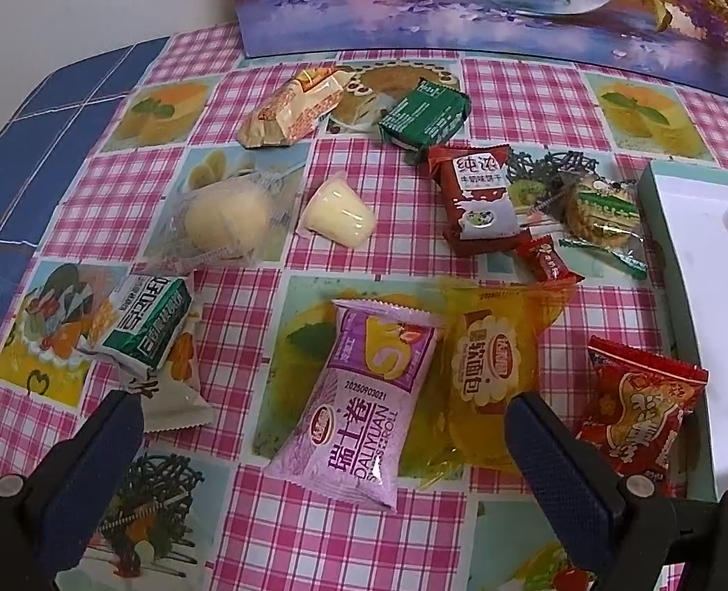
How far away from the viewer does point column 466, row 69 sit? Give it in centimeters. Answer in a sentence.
Seen from the camera, point column 466, row 69 lies at a depth of 35.7 centimeters.
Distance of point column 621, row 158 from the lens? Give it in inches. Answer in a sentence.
The distance from the camera to point column 621, row 158 is 11.4 inches.
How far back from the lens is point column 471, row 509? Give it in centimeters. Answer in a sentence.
The z-distance from the camera to point column 471, row 509 is 19.3 centimeters.
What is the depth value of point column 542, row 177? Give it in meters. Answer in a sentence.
The range from the camera to point column 542, row 177 is 0.289 meters.
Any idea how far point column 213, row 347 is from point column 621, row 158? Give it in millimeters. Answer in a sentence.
The estimated distance from point column 621, row 158 to point column 213, row 347 is 337 millimeters.
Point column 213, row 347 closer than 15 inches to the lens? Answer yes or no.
Yes
